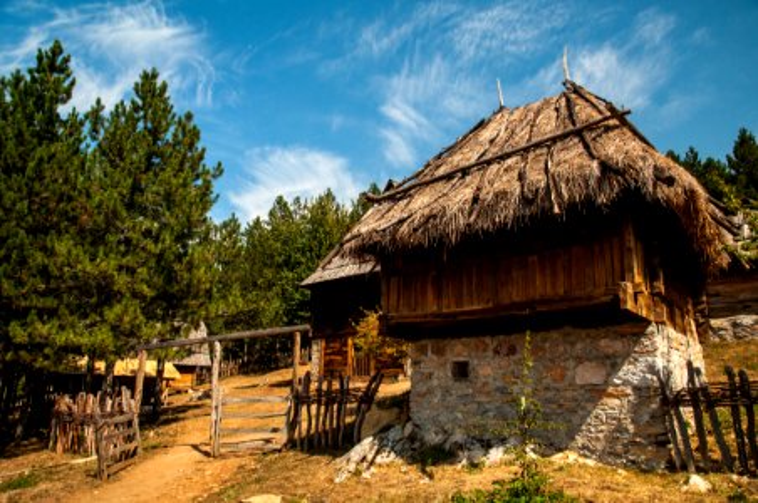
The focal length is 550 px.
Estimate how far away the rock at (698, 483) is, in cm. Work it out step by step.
Edge pixels: (683, 485), (712, 489)
Real size ≈ 33.5 cm
Size in pixels = √((712 - 683)² + (489 - 485)²) = 29 px
Depth = focal length · real size / size in pixels = 550 · 33.5 / 29 = 635.3 cm
